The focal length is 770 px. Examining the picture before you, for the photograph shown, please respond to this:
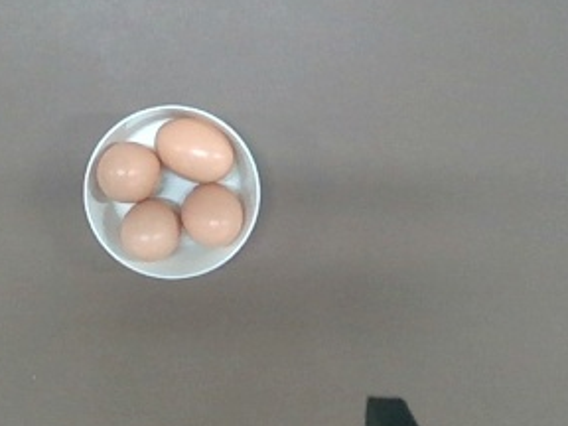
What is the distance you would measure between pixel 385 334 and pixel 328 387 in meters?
0.060

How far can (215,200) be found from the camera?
52.1 centimetres

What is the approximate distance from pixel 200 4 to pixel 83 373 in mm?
291

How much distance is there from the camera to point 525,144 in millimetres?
577

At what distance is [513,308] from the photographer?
603mm

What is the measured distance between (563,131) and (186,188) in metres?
0.278

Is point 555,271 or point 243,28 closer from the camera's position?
point 243,28

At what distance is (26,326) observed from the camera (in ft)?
1.875

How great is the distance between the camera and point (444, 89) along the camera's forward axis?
56.3 cm

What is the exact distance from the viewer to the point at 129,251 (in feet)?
1.700

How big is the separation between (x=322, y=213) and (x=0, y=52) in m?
0.263

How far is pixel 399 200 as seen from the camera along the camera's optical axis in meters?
0.577

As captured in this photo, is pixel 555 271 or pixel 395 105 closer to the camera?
pixel 395 105

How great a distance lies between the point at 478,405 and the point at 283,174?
0.766ft

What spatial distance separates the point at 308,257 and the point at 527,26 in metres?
0.230

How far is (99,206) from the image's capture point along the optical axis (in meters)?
0.522

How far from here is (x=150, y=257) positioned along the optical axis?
1.692ft

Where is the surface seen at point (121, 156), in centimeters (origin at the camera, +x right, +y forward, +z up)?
(-11.0, 50.5, 3.8)

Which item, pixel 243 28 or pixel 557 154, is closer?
pixel 243 28

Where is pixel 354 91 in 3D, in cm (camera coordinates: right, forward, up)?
(5.0, 55.7, 8.8)

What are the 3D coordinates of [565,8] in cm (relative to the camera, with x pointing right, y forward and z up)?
(20.0, 55.8, 14.7)
